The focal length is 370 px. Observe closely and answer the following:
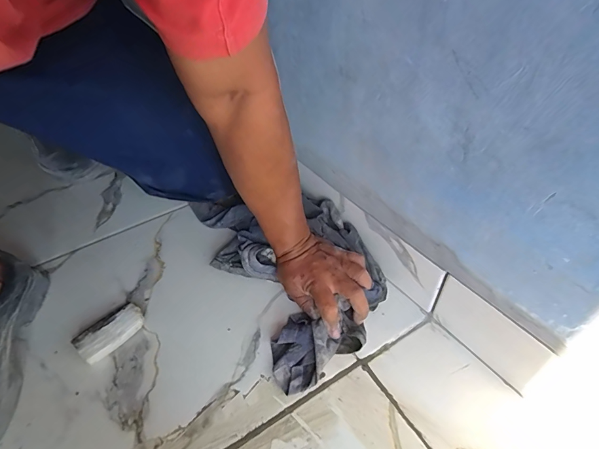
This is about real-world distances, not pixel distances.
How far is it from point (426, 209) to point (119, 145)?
0.379 m

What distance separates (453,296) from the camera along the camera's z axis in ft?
1.448

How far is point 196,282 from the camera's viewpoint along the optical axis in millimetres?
561

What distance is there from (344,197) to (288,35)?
0.224 metres

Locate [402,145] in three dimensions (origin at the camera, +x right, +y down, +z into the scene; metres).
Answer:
(0.111, -0.085, 0.401)

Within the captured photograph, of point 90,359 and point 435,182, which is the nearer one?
point 435,182

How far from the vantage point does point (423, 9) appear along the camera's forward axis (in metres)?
0.310

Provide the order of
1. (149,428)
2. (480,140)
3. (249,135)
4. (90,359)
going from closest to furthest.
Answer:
(480,140) → (249,135) → (149,428) → (90,359)

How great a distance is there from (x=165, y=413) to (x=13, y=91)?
1.305 feet

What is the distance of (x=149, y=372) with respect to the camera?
0.462 metres

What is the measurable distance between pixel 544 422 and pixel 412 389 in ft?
0.429

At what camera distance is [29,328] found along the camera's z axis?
52.4cm

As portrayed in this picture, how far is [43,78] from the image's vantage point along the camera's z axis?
16.33 inches

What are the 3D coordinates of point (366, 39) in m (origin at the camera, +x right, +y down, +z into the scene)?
(0.068, -0.185, 0.374)

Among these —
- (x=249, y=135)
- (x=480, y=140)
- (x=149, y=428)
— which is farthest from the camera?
(x=149, y=428)

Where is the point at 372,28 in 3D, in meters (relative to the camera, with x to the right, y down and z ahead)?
(0.071, -0.190, 0.361)

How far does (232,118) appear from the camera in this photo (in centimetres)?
36.4

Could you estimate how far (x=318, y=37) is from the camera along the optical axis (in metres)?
0.430

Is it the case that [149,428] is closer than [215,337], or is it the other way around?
[149,428]

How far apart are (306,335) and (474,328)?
0.200m

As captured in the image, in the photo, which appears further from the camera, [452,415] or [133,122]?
[133,122]

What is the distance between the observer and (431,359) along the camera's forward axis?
0.457 metres

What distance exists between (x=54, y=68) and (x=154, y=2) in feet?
0.823
